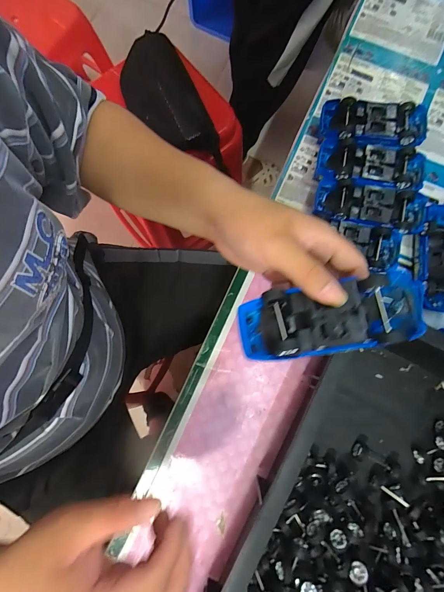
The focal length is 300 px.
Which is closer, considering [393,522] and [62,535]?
[62,535]

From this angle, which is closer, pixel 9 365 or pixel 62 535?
pixel 62 535

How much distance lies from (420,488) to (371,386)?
12.6 cm

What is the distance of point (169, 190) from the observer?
28.3cm

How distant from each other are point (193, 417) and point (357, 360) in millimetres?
216

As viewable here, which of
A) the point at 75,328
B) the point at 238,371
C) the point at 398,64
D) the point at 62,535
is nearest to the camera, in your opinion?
the point at 62,535

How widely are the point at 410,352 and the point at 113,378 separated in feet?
1.314

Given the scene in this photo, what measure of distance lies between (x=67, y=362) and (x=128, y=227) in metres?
0.788

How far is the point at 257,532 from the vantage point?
0.273 m

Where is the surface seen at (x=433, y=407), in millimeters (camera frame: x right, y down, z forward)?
(263, 139, 373)

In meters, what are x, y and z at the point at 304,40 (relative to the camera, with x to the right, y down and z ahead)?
(0.188, -0.581, 0.681)

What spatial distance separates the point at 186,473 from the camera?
359 mm

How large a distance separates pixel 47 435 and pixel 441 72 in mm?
748

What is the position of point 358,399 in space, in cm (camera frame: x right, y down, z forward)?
(17.0, 13.0, 37.4)

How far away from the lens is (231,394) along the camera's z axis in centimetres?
37.4

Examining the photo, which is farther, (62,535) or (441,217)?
(441,217)

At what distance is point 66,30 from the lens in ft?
2.828

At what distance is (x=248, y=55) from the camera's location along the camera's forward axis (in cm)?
76.8

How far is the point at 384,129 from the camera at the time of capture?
15.77 inches

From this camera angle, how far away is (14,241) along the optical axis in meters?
0.219

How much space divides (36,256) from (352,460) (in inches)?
15.68

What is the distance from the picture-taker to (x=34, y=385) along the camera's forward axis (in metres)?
0.296

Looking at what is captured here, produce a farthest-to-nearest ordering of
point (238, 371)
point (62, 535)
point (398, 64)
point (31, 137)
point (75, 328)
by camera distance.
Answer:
point (398, 64)
point (238, 371)
point (75, 328)
point (31, 137)
point (62, 535)
